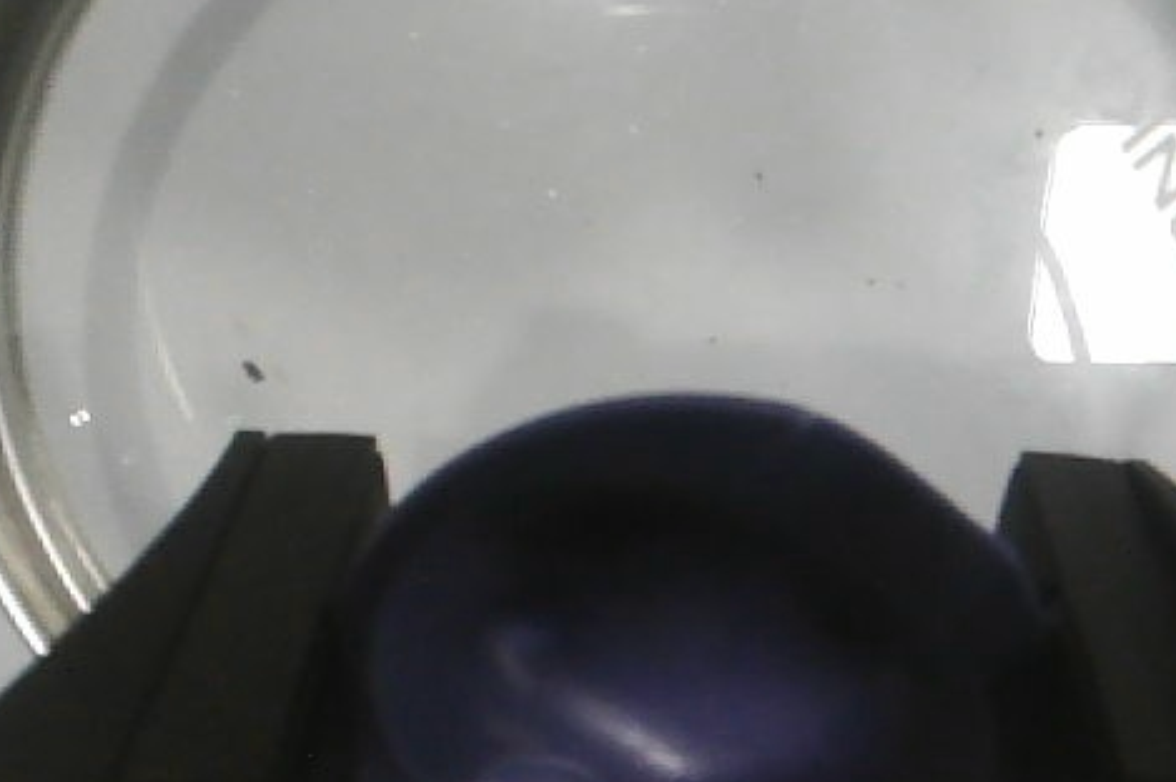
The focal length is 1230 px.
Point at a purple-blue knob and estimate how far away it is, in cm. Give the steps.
Position in the image: (680, 645)
Endpoints: (359, 655), (1014, 655)
Size in pixels = 1014 - 359 = 655 px
Real size ~ 4.9 cm
Depth = focal length * real size / size in pixels = 1230 * 4.9 / 655 = 9.2 cm
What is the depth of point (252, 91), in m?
0.14
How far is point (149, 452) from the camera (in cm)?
16.0
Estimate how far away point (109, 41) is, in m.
0.14
